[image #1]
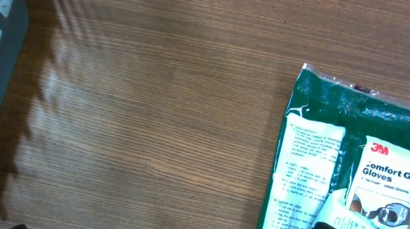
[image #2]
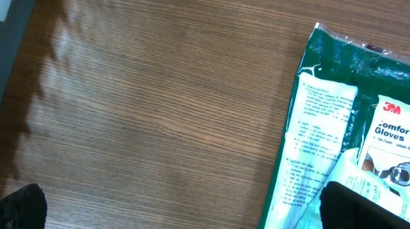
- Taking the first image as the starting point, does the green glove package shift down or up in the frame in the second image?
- Up
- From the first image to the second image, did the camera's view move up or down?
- Down
